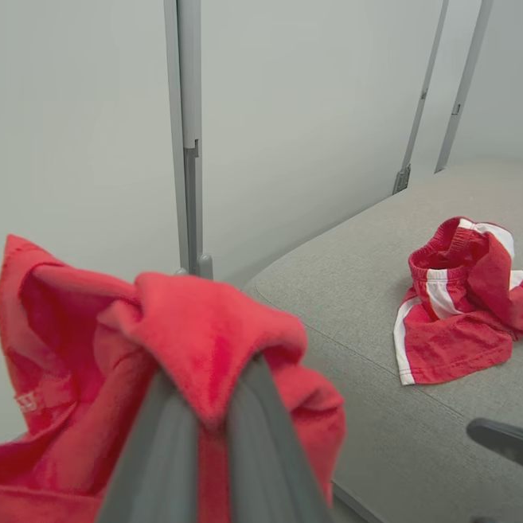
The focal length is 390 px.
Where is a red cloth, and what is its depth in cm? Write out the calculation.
Pixel: (478, 302)
Endpoints: (400, 371), (511, 265)
Apparent size = sqrt((511 - 400)^2 + (371 - 265)^2) = 153 px
Real size: about 17.0 cm
Depth = focal length * real size / apparent size = 390 * 17.0 / 153 = 43.3 cm
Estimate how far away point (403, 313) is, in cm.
50.7
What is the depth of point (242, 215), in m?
0.932
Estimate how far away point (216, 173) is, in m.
0.812
